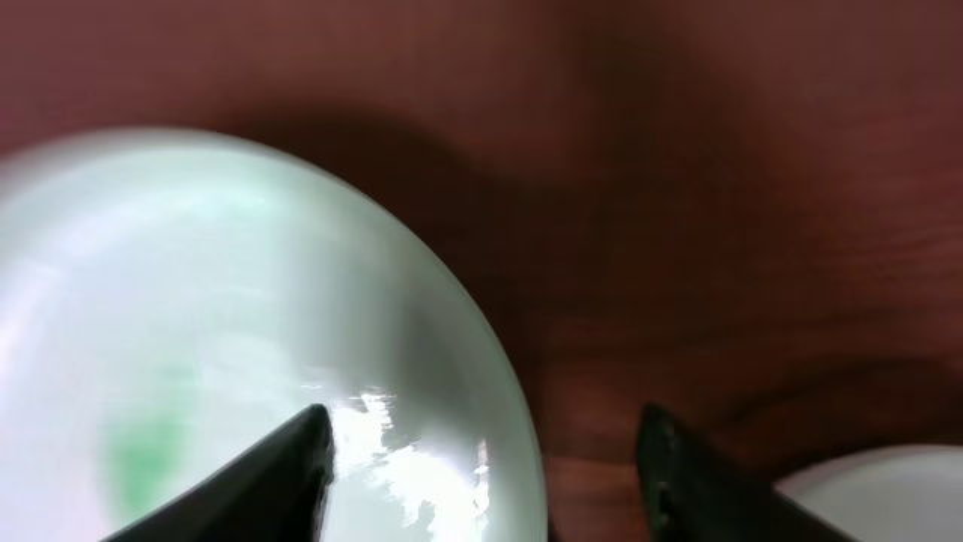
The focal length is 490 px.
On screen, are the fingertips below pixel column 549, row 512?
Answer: No.
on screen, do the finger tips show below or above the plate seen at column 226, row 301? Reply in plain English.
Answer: The finger tips appear below the plate seen at column 226, row 301 in the frame.
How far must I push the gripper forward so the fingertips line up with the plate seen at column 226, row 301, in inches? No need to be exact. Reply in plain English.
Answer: Moving straight along its axis, the tool tip reaches the level of the plate seen at column 226, row 301 after 2 in.
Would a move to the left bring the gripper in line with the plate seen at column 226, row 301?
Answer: yes
